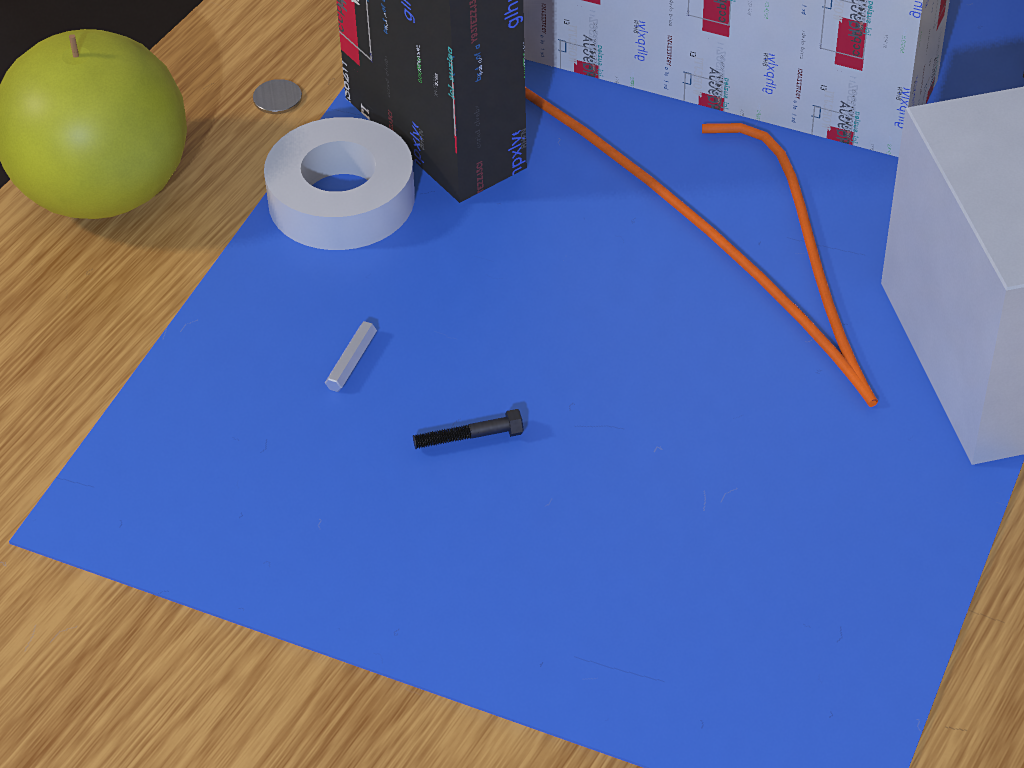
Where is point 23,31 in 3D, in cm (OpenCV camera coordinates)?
(-53.5, -38.6, 252.3)

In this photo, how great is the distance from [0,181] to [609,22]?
145.9cm

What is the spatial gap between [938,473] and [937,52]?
8.83 inches

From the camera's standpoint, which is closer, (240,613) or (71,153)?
(240,613)

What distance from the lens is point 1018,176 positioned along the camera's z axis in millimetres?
852

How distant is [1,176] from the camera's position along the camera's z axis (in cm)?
236.4

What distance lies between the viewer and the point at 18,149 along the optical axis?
944 millimetres

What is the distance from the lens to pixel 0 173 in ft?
7.77

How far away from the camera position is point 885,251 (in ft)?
3.16

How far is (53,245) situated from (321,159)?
0.12 meters

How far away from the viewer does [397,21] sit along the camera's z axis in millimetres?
955

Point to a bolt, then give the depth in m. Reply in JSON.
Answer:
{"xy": [473, 430], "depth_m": 0.892}

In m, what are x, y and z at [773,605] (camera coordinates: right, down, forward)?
(0.095, 0.081, 0.841)

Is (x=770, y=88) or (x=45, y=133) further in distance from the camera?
(x=770, y=88)

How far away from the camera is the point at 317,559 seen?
0.86 meters

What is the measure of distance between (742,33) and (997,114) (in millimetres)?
150

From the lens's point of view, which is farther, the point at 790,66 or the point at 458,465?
the point at 790,66

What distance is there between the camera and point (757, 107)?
1.01m
